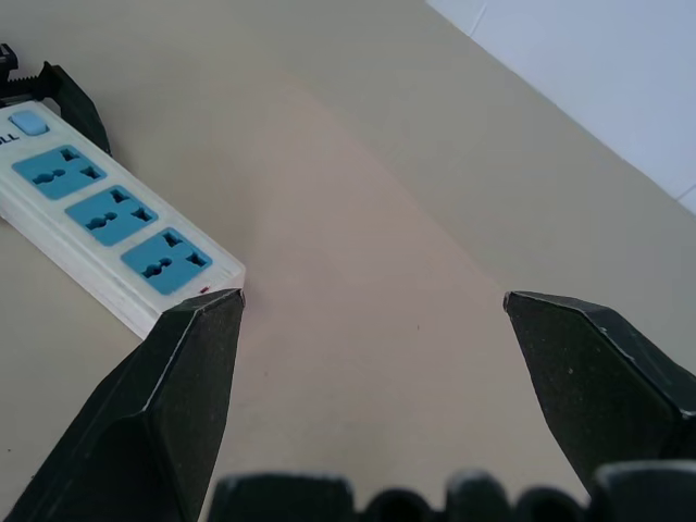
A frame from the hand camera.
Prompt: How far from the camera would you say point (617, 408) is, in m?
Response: about 0.066 m

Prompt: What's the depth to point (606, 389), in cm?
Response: about 6.8 cm

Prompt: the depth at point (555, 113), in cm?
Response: about 57.8 cm

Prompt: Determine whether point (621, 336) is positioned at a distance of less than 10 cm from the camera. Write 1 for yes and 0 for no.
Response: 1

